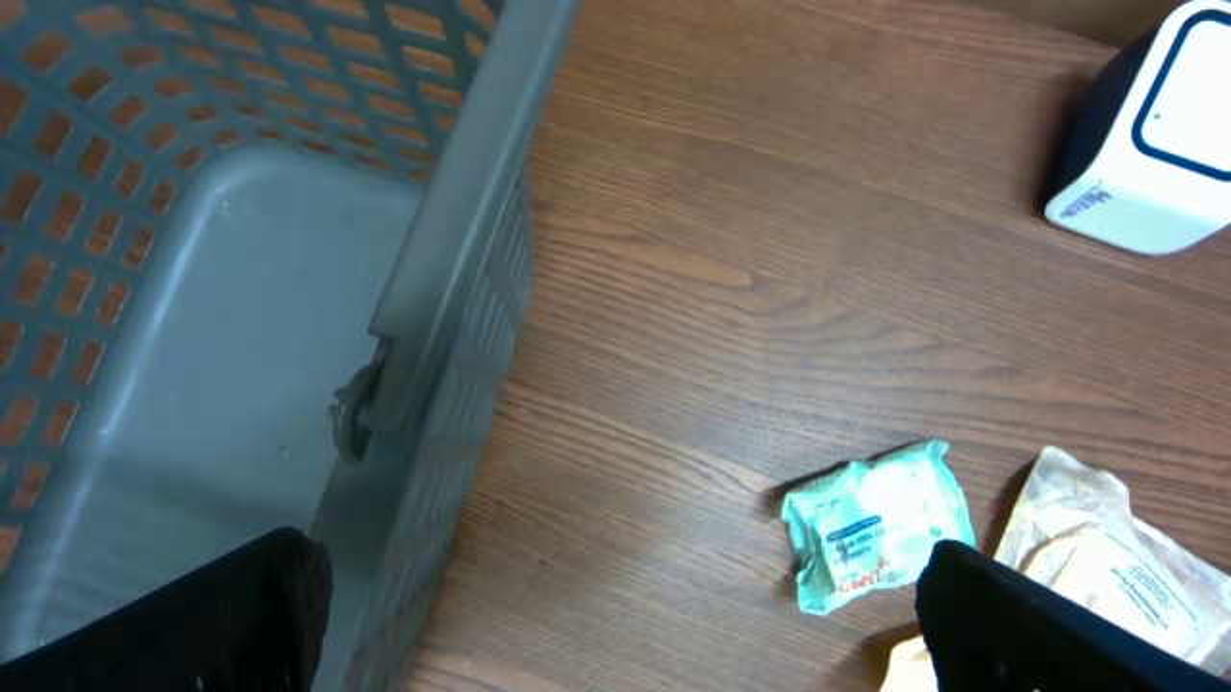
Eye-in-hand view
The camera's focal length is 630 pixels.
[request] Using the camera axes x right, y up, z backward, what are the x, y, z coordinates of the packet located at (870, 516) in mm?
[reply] (149, -99, -366)
